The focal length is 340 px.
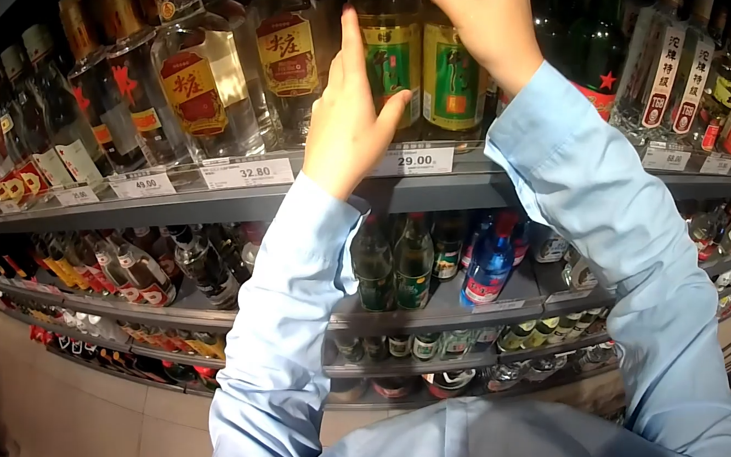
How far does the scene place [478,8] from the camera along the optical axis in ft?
0.641

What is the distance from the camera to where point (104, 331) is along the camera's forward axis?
852 mm

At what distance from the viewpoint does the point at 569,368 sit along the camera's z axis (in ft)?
3.461

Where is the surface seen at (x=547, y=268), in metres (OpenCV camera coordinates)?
(0.374, 0.085, 0.619)

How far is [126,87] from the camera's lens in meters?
0.251

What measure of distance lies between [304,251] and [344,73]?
15.0cm

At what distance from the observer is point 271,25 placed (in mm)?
263

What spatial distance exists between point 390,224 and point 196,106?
31.1 centimetres

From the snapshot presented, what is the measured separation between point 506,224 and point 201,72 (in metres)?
0.424

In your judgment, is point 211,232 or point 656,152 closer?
point 656,152

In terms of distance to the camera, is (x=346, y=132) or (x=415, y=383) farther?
(x=415, y=383)

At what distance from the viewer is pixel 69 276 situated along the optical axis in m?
0.626

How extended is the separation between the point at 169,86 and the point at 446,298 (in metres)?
0.554

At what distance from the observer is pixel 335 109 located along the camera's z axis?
0.859 feet

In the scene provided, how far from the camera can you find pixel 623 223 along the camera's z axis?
0.200 metres

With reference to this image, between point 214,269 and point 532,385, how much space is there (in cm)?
123.6

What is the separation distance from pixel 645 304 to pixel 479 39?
0.824 feet

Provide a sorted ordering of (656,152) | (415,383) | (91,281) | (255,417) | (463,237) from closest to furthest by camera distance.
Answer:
(255,417) → (656,152) → (463,237) → (91,281) → (415,383)

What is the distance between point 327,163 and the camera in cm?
26.2

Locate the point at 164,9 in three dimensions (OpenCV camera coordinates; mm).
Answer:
(-167, -178, 198)

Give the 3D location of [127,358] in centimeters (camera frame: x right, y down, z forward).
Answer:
(-94.4, 52.6, 102.2)

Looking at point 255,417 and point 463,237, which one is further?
point 463,237

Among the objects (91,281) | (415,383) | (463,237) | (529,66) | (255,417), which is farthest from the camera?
(415,383)
